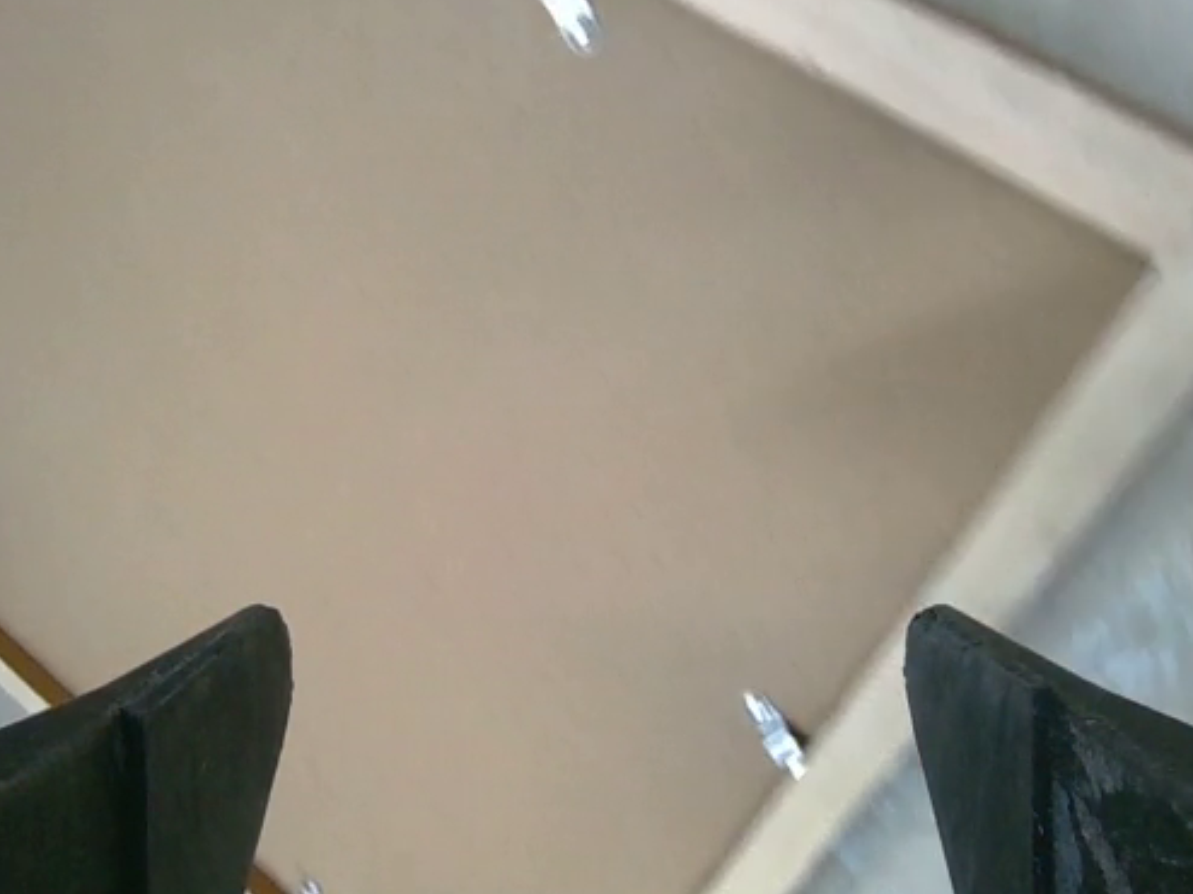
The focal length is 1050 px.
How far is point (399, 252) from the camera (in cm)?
24.8
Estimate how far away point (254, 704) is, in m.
0.133
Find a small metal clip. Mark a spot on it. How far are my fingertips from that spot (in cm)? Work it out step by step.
Where the fingertips would meet: pixel (597, 628), depth ≈ 15.0 cm
Small metal clip: pixel (778, 738), depth ≈ 23.8 cm
Ahead = object depth − fingertip depth = 23.8 − 15.0 = 8.8 cm
Right of the fingertips ≈ 4.0 cm
Down from the fingertips ≈ 3.4 cm
Straight-line distance = √(ahead² + right² + down²) = √(8.8² + 4.0² + 3.4²) = 10.2 cm
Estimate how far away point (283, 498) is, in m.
0.297
